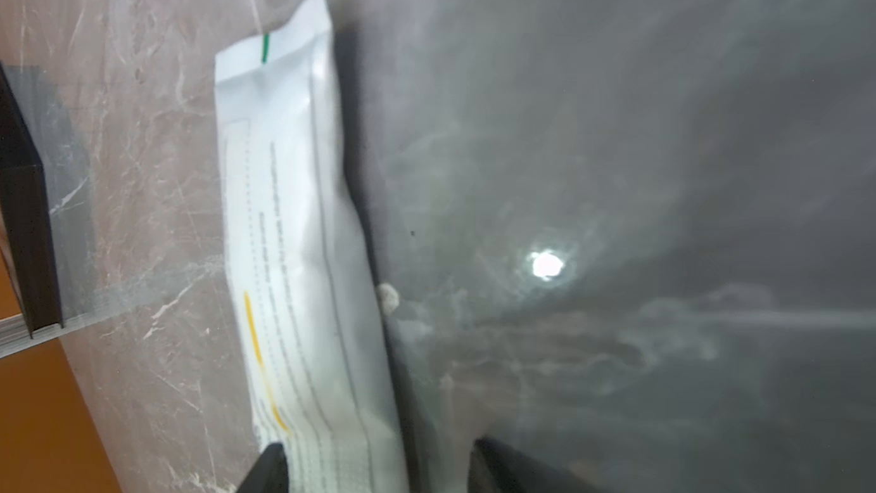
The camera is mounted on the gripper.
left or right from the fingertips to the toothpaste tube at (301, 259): left
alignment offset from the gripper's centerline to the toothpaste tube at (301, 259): left 18 millimeters and up 40 millimeters
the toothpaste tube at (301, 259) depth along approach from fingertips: 17 millimeters
